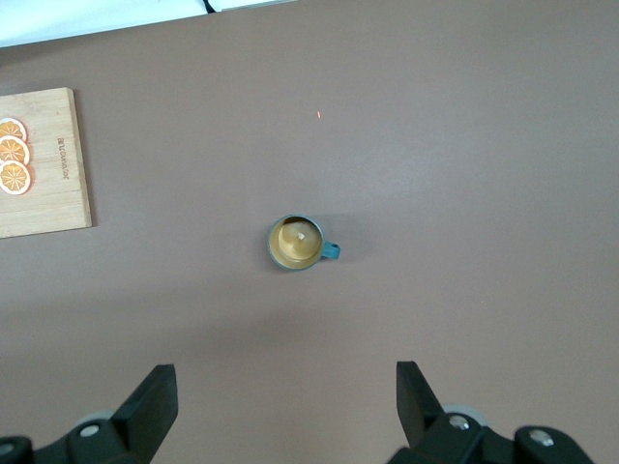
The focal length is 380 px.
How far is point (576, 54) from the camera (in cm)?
59.4
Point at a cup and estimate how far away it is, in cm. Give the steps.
Pixel: (297, 246)
Endpoints: (269, 251), (322, 234)
Size in the image = √((322 - 269)² + (251 - 234)²) = 56 px
Physical size ≈ 9.0 cm
Depth = focal length · physical size / size in the image = 380 · 9.0 / 56 = 61.1 cm
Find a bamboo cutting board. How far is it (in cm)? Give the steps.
Pixel: (52, 205)
Endpoints: (28, 93), (46, 231)
Size in the image = √((46 - 28)² + (231 - 93)²) = 139 px
Physical size ≈ 23.4 cm
Depth = focal length · physical size / size in the image = 380 · 23.4 / 139 = 64.0 cm
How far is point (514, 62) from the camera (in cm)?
60.0
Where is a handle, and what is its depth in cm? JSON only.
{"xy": [330, 248], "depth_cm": 59.0}
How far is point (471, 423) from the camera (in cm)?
10.2
